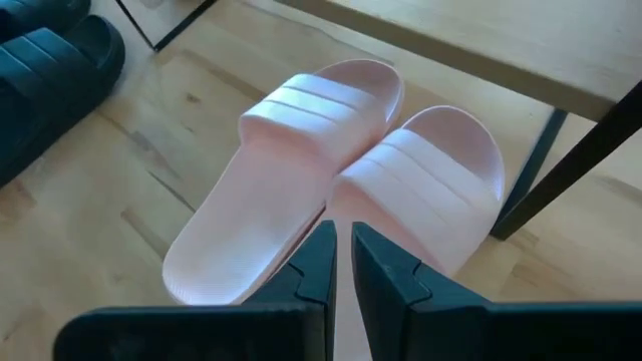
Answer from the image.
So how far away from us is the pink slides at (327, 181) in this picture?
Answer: About 8.8 in.
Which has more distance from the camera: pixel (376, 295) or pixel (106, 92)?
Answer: Pixel (106, 92) is deeper.
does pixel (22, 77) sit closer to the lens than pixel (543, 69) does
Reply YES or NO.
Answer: NO
